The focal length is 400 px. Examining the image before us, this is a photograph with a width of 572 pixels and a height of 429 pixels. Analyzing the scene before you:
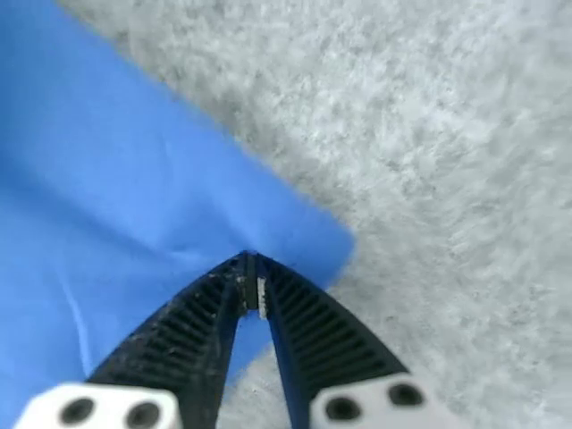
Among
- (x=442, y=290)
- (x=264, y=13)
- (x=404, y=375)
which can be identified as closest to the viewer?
(x=404, y=375)

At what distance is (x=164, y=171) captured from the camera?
0.403ft

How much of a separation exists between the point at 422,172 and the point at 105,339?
0.399ft

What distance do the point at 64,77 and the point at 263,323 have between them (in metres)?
0.095

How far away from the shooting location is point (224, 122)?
4.69 inches

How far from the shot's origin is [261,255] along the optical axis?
0.425ft

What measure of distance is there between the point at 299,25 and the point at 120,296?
0.104 meters

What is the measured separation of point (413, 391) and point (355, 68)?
82 mm

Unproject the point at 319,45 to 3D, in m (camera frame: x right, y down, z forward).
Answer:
(0.011, -0.045, 0.112)

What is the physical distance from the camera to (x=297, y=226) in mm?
128

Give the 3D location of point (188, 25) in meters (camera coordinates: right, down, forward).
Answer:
(-0.025, -0.050, 0.110)

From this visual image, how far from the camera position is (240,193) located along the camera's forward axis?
0.124 metres

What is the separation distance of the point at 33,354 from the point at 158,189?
8.1 centimetres

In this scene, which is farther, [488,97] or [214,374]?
[488,97]

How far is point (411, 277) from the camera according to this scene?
0.136 m

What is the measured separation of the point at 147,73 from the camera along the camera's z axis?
0.376ft

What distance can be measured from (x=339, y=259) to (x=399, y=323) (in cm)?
3.3

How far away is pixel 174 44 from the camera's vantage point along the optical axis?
0.367 ft

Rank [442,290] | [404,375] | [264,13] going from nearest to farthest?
[404,375] < [264,13] < [442,290]

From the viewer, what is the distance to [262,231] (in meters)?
0.128

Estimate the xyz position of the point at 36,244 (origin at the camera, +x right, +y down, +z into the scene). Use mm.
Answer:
(-80, 11, 133)

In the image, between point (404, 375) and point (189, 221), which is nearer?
point (404, 375)

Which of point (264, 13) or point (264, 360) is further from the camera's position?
point (264, 360)
